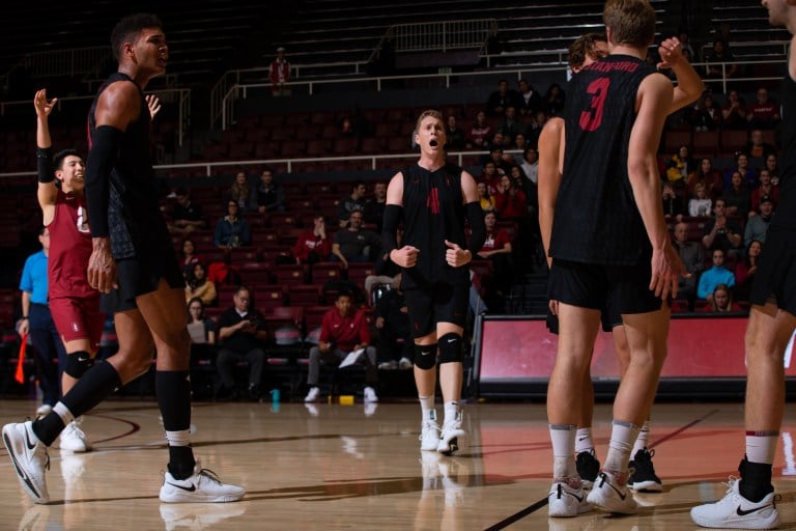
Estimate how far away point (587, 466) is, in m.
4.293
